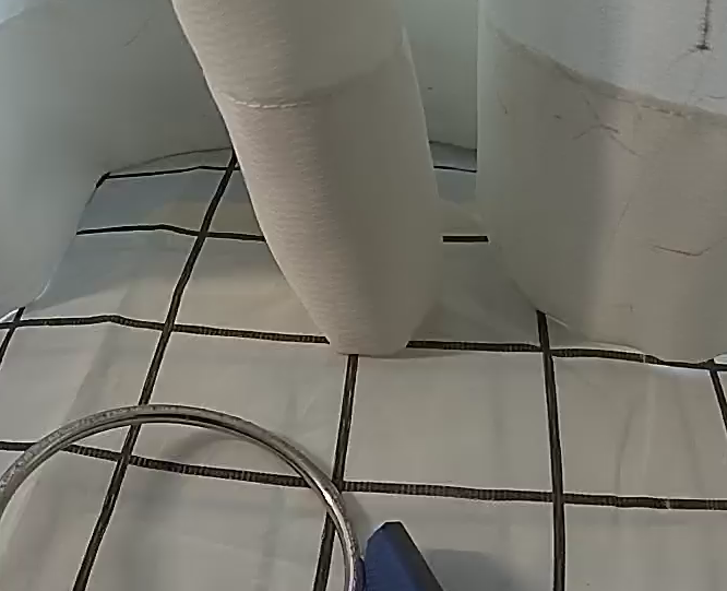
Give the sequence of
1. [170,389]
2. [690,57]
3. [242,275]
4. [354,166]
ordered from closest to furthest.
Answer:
[690,57] → [354,166] → [170,389] → [242,275]

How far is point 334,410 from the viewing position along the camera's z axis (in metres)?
0.152

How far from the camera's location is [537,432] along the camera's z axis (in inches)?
5.79

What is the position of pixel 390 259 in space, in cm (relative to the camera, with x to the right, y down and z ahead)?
(0.6, -0.8, 14.5)

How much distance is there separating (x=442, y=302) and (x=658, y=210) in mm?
65

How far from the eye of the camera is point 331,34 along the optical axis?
11.3cm

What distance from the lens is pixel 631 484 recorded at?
0.137 meters

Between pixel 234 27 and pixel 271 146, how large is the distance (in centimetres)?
2.5

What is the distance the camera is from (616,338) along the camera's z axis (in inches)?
6.28

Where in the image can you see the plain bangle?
(170,574)

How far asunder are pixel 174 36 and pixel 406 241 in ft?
0.387

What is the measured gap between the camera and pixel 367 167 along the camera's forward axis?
131mm

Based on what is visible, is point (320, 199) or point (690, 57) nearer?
point (690, 57)

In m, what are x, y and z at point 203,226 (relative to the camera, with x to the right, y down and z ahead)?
(-0.048, -0.021, 0.200)

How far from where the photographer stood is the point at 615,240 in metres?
0.139

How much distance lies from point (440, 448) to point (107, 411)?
7.8cm

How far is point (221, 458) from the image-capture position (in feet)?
0.467

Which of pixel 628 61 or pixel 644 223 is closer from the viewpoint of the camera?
pixel 628 61
